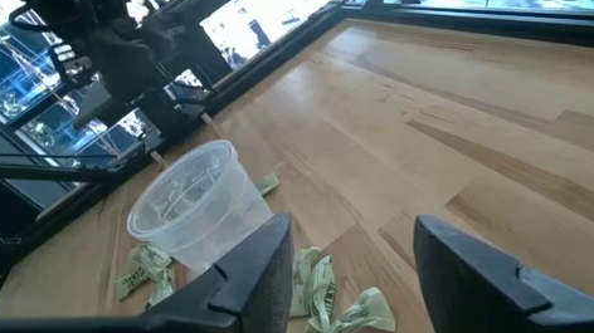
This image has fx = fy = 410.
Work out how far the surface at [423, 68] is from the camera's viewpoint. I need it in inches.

17.4 in from the camera.

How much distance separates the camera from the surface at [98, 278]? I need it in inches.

Roughly 19.6 in.

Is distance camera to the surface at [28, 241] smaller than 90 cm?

yes

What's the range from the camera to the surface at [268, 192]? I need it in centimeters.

Depth: 42.9 cm.

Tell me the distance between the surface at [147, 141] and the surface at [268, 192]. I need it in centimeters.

It's about 38.5 cm.

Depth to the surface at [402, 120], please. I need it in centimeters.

The depth is 39.2 cm.

